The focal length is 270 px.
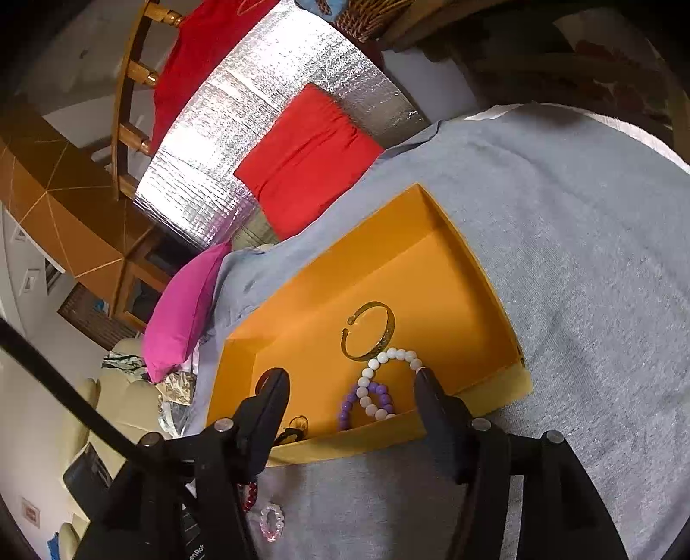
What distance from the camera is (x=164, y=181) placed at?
757mm

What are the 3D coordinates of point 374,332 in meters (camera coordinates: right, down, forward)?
(0.023, 0.027, 0.251)

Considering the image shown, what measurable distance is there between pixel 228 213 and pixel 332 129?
0.528 m

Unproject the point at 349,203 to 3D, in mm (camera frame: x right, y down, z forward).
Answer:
(0, -200, 506)

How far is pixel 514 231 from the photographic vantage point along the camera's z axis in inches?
7.56

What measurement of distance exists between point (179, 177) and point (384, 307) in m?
0.969

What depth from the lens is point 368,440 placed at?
15.7cm

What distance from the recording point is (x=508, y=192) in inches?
8.44

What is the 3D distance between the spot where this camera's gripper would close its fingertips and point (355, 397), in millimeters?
100

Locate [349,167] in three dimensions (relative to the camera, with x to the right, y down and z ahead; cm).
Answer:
(-0.2, -35.3, 62.2)

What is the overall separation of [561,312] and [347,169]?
2.036 feet

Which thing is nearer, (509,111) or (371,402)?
(371,402)

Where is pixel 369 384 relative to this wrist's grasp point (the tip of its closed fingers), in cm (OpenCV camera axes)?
(1.5, 3.1, 8.4)

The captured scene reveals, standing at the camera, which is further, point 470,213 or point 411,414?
point 470,213

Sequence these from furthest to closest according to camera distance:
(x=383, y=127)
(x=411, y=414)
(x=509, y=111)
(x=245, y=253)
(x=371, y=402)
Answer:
1. (x=383, y=127)
2. (x=245, y=253)
3. (x=509, y=111)
4. (x=371, y=402)
5. (x=411, y=414)

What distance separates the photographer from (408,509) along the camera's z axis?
5.40 inches

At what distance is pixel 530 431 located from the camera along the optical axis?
0.117 metres

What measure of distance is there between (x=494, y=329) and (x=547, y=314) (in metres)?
0.041

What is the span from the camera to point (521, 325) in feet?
0.510

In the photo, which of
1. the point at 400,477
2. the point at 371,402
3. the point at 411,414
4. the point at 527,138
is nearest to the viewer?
the point at 411,414

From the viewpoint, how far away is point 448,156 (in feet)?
1.090

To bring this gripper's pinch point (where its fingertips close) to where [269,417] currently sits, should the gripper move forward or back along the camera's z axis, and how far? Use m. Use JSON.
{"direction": "back", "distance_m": 0.045}

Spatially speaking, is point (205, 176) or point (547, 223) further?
point (205, 176)

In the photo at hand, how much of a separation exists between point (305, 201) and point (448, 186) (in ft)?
1.563

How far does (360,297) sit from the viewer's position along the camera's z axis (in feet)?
0.985

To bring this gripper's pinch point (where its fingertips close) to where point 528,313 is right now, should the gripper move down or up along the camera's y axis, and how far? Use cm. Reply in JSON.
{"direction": "up", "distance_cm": 3.0}

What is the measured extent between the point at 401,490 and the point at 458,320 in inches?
5.31
